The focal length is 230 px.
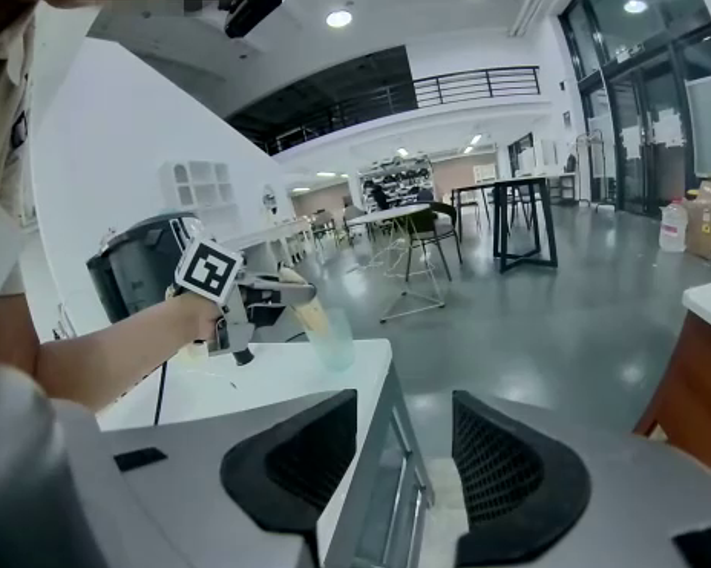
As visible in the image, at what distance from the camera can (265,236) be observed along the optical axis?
3.557 metres

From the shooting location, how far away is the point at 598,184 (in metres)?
2.867

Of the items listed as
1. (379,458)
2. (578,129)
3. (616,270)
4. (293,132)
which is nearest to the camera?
(379,458)

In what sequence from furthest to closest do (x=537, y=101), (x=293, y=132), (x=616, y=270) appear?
(x=293, y=132)
(x=537, y=101)
(x=616, y=270)

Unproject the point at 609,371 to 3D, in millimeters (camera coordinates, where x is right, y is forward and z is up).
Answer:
(994, 548, -378)

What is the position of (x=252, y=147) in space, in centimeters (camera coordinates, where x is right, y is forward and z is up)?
(-203.4, 392.2, 249.9)

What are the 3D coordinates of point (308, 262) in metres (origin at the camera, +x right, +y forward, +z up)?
(-0.846, 4.202, 0.382)

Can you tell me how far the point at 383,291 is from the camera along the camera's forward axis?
2.018 meters

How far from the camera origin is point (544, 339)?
0.868m

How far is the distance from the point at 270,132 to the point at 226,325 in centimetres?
847.1

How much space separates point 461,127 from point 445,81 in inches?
50.82

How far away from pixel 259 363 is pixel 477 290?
4.913ft

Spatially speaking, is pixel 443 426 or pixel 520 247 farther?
pixel 520 247

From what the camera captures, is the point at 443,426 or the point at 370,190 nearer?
the point at 443,426

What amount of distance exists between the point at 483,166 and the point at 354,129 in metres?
6.280

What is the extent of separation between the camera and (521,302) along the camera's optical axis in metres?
1.199

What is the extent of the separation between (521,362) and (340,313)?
90.2cm

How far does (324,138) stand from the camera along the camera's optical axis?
18.426 feet

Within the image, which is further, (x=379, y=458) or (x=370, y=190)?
(x=370, y=190)

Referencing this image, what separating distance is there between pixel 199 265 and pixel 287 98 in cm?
844.0

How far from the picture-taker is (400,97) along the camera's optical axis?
5.103 m

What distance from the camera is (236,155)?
139.17 inches

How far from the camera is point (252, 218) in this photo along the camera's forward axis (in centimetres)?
373.6
